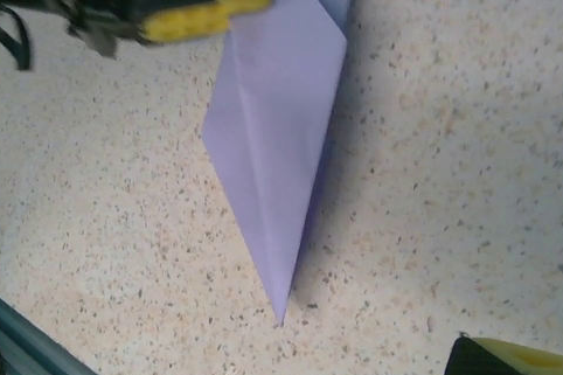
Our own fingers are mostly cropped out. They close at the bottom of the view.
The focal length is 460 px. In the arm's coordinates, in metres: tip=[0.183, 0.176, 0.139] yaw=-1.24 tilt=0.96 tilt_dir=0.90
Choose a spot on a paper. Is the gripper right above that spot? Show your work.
Paper: pixel (279, 70)
Where the gripper would land: (417, 345)
Error right in the picture ≈ -0.037 m
Error up in the picture ≈ 0.129 m
Picture right, in the arm's axes = (cos(yaw), sin(yaw)) = (cos(-1.24), sin(-1.24)) = (0.325, -0.946)
Picture up, in the arm's axes = (-sin(yaw), cos(yaw)) = (0.946, 0.325)
Move = error right × picture right + error up × picture up = -0.037 × (0.325, -0.946) + 0.129 × (0.946, 0.325) = (0.110, 0.077) m
New position = tip + move = (0.183, 0.176) + (0.110, 0.077) = (0.293, 0.253) m
Distance to move = √(0.110² + 0.077²) = 0.134 m
Lined up (within 0.02 m)? 0.134 ≥ 0.02, so no
